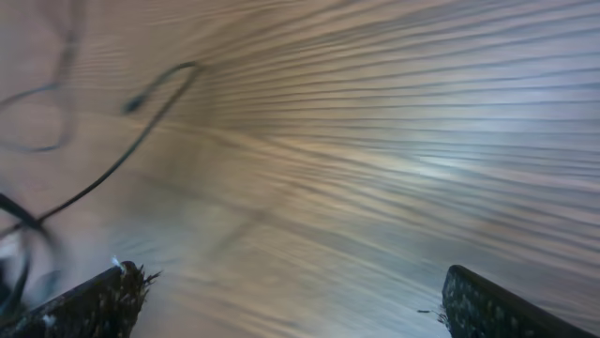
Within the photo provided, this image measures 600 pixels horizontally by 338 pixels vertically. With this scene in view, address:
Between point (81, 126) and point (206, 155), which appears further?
point (81, 126)

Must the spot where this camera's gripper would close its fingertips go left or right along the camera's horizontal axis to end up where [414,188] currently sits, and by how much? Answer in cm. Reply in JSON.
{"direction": "right", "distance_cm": 8.4}

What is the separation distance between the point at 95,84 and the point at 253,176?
14.22 inches

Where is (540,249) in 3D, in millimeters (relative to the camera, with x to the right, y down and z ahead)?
(143, 48, 178)

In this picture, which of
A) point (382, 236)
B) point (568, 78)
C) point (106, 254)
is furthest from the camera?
point (106, 254)

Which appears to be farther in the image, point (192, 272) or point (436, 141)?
point (192, 272)

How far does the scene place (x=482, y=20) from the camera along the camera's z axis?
192mm

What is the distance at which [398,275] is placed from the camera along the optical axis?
223 millimetres

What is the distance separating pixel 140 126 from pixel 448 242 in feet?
1.282

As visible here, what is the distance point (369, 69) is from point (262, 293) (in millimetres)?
225

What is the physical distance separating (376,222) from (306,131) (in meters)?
0.096

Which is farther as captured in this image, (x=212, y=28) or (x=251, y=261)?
(x=212, y=28)

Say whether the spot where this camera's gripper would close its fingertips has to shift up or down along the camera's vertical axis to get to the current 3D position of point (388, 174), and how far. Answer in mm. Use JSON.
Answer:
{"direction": "up", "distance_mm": 30}

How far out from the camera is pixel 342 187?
0.810 feet

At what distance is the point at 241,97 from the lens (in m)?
0.307

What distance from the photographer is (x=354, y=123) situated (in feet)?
0.789

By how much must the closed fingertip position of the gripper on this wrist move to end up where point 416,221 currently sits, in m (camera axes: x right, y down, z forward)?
(0.085, 0.003, 0.121)

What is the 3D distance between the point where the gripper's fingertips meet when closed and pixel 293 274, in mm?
190

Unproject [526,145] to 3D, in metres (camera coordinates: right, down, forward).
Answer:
(0.137, -0.013, 0.180)

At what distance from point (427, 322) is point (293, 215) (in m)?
0.131

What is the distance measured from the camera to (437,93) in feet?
0.680

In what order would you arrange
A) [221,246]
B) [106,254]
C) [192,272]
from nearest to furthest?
1. [221,246]
2. [192,272]
3. [106,254]

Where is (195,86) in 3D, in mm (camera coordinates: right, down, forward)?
(-116, -92, 345)

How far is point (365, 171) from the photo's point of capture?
0.776 feet

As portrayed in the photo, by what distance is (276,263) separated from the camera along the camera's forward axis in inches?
11.24

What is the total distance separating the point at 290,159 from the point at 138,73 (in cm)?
27.8

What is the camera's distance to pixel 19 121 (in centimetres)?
68.6
